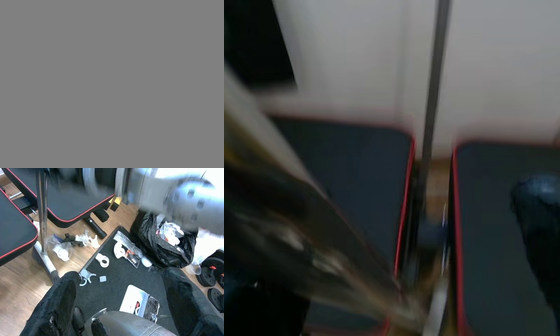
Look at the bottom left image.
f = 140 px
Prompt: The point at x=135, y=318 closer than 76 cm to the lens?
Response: yes

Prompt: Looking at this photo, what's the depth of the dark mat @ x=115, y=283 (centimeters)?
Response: 86.3 cm

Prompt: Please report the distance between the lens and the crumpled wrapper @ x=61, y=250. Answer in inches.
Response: 29.8 in

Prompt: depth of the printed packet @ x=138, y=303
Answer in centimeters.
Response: 88.3 cm

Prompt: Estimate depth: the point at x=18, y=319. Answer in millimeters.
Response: 585 mm

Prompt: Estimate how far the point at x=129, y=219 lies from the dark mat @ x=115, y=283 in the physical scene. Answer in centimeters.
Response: 57.0 cm

